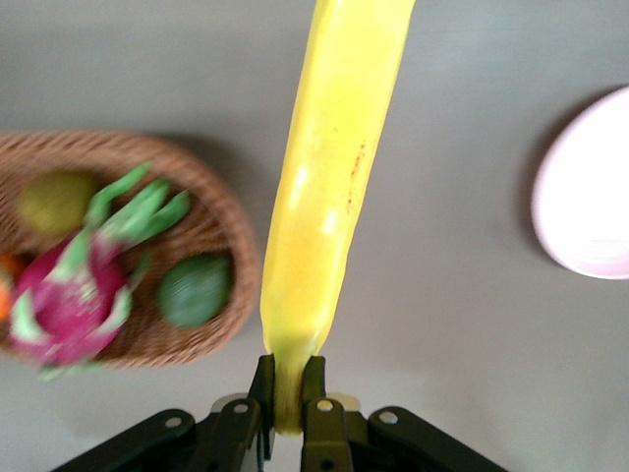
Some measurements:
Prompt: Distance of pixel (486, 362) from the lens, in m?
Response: 0.480

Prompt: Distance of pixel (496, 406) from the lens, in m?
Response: 0.507

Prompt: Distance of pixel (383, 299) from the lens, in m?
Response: 0.449

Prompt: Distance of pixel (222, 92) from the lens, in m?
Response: 0.367

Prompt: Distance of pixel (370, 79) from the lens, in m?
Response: 0.129

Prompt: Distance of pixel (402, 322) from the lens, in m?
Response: 0.461

